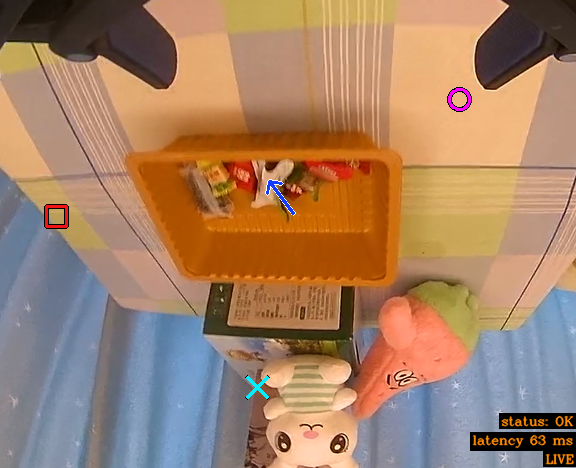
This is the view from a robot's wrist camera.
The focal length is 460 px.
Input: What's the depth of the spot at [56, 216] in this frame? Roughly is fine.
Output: That's 67 centimeters.
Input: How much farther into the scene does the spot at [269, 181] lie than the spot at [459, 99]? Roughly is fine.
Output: Around 8 centimeters, I think.
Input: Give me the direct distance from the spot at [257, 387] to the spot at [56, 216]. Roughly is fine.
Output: My estimate is 42 centimeters.
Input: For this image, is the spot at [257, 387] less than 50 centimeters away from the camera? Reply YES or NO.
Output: NO
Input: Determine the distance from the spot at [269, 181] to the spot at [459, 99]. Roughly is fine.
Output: It comes to 21 centimeters.
